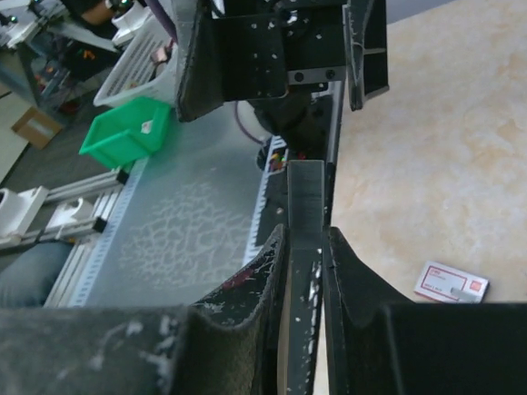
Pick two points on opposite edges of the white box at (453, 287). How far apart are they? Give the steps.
Real size ≈ 6.6 cm
Opposite edges: (420, 276), (482, 297)
Apparent size = √((482 − 420)² + (297 − 276)²) = 65 px
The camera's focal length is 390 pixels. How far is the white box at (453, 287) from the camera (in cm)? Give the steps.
Distance = focal length × real size ÷ apparent size = 390 × 6.6 ÷ 65 = 39.6 cm
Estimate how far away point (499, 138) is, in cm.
49.6
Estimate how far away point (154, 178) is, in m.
0.81
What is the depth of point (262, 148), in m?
0.70
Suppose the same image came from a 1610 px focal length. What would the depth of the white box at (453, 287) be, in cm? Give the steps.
Distance = focal length × real size ÷ apparent size = 1610 × 6.6 ÷ 65 = 163.5 cm
